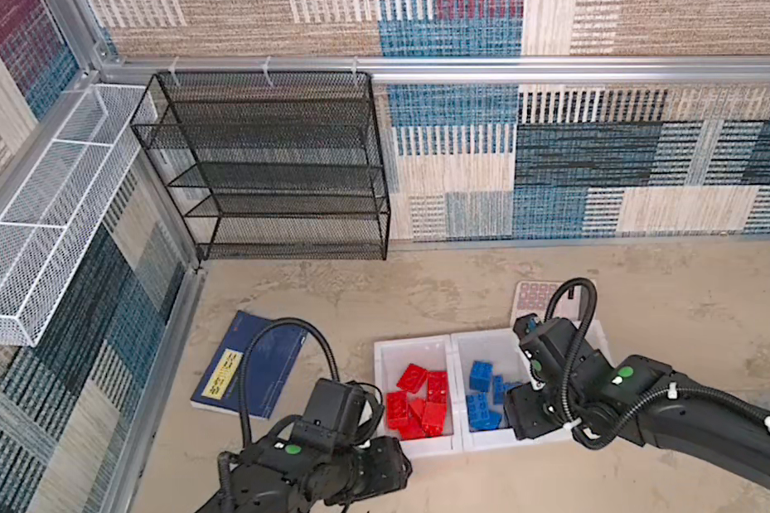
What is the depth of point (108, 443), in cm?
97.7
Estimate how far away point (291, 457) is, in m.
0.61
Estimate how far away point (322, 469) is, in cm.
62.0
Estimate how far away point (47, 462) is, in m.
0.84
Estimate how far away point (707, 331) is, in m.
1.09
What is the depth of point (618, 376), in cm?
63.3
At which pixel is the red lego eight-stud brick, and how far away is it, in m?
(432, 418), 0.952 m
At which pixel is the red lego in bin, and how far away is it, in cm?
(410, 379), 100.9 cm
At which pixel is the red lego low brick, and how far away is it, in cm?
(438, 394), 99.6 cm
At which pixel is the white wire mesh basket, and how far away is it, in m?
(11, 288), 0.716 m
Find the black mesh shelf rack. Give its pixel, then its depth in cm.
(254, 163), 111.7 cm
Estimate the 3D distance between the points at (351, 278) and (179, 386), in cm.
34.6
